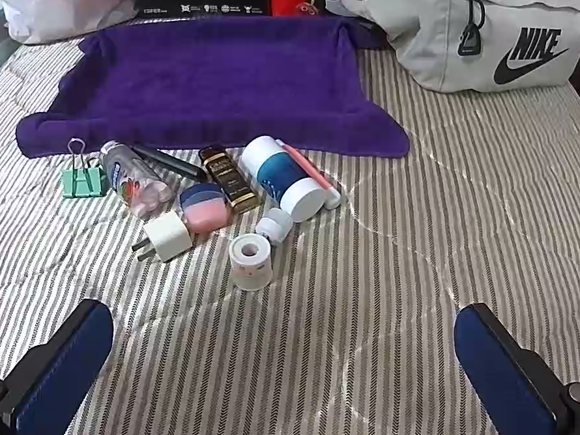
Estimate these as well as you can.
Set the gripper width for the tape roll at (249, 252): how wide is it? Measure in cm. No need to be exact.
3 centimeters
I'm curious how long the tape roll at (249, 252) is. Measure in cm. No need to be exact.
4 centimeters
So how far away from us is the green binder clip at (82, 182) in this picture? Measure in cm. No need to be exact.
34 centimeters
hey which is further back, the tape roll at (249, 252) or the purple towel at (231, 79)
the purple towel
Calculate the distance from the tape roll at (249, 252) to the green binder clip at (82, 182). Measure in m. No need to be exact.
0.18 meters
